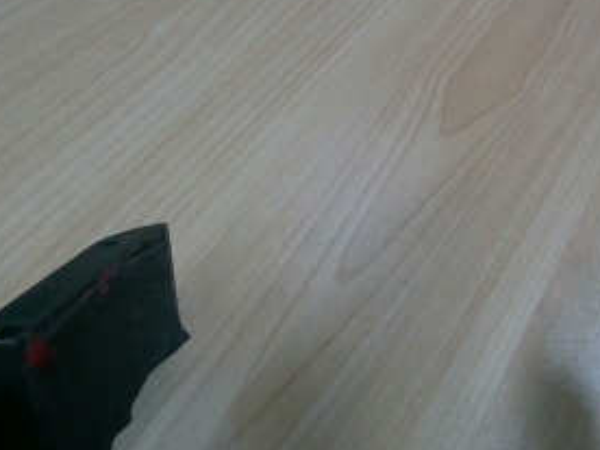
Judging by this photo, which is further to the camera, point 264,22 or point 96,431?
point 264,22

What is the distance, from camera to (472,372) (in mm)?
106

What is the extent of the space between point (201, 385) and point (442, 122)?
105 mm

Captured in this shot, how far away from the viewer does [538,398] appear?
10.0cm

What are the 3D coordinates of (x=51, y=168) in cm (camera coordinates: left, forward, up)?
(8.1, 16.7, 1.9)

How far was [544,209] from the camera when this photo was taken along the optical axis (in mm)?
125

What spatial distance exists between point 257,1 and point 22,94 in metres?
0.10

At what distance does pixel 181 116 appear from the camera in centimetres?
17.1

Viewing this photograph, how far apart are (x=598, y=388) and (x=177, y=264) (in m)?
0.11

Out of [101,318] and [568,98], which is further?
[568,98]

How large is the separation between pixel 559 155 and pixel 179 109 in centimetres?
12.8

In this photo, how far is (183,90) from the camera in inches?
7.06

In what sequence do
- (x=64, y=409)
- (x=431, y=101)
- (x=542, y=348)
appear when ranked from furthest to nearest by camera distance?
(x=431, y=101) → (x=542, y=348) → (x=64, y=409)

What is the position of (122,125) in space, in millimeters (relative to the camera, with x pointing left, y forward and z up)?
(61, 174, 35)

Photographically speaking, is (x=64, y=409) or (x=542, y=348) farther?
(x=542, y=348)

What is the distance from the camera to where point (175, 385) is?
11.8 cm

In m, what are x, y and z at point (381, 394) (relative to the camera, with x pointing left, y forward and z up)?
(-0.019, 0.107, -0.039)

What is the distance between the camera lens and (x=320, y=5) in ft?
0.64

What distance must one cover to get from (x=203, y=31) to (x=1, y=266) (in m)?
0.11

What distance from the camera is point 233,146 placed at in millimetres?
159

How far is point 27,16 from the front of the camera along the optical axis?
0.735ft

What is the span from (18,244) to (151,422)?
7.3cm

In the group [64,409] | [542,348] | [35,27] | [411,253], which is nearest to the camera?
[64,409]
